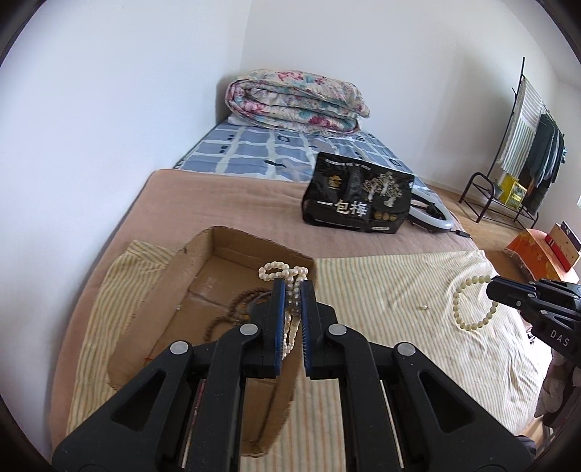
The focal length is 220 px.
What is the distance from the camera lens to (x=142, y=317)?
0.632 feet

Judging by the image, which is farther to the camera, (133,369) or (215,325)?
(215,325)

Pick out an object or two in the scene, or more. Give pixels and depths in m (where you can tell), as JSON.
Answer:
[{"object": "clothes rack", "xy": [486, 192]}, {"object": "white pearl necklace", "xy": [281, 272]}, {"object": "open cardboard box", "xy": [203, 251], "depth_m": 0.315}]

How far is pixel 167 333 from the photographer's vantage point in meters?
0.231

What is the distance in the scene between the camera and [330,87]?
92.9 centimetres

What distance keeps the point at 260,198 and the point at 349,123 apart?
33.47 inches

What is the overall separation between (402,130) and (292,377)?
74.07 inches

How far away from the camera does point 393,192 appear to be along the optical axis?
0.455 metres

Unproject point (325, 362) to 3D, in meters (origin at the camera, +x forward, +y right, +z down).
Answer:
(0.067, 0.012, 0.046)

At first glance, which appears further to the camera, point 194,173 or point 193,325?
point 194,173

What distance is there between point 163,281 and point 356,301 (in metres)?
0.282

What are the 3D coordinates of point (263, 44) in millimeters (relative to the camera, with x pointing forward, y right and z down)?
(1104, -185, -1232)

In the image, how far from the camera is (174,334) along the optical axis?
233 mm

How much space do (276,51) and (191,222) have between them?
139.1 cm

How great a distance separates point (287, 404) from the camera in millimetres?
159

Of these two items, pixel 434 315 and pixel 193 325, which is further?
pixel 434 315

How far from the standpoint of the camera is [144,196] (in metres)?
0.428

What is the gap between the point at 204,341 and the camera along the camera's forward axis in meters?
0.237
